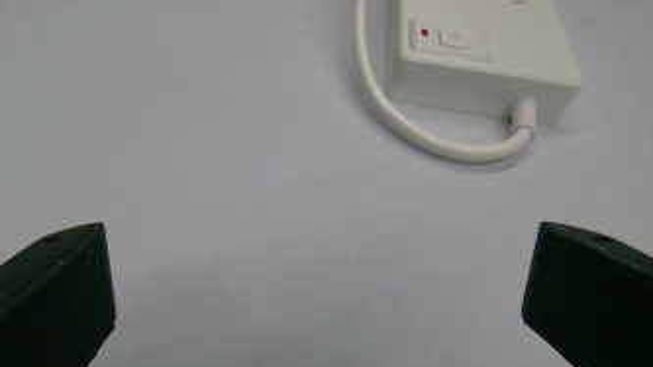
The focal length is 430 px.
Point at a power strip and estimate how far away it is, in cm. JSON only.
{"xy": [479, 50], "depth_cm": 20.0}
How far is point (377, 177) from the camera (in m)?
0.182
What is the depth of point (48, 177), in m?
0.170
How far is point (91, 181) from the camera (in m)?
0.170
